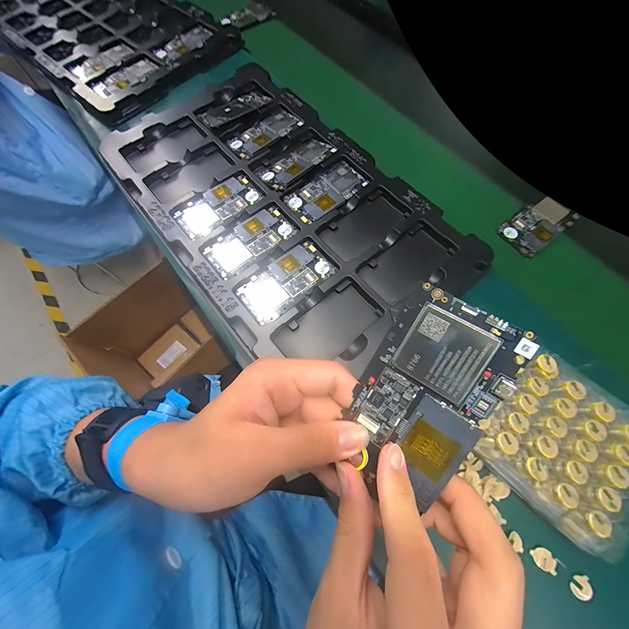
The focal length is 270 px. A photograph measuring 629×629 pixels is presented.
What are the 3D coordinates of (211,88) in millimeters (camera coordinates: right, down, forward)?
(-195, -427, 513)

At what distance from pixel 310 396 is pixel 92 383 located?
8.52 inches

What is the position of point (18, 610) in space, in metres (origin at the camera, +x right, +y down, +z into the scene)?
(-0.159, 0.159, 0.146)

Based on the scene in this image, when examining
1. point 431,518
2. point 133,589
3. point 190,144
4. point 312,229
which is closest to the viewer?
point 431,518

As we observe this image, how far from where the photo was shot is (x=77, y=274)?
118.7 centimetres

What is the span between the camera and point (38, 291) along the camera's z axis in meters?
1.220

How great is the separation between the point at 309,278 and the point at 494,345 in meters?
0.259

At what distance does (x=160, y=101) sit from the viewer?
0.526m

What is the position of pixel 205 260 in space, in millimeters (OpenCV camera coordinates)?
(-151, -75, 376)

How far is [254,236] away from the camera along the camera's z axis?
0.395 meters

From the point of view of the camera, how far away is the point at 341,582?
0.468 feet

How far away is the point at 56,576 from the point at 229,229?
1.209 ft

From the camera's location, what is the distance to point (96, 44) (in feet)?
1.977

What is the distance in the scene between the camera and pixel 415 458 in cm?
15.4

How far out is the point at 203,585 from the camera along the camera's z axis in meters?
0.265

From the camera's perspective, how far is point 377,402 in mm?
165

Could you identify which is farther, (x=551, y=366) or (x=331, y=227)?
(x=331, y=227)

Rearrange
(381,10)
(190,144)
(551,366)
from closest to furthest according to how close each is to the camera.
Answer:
(551,366)
(190,144)
(381,10)

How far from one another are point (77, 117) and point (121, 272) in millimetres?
849

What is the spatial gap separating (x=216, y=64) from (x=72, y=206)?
563 millimetres

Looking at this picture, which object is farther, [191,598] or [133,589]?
[191,598]

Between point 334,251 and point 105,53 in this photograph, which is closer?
point 334,251

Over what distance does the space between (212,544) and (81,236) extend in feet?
3.174
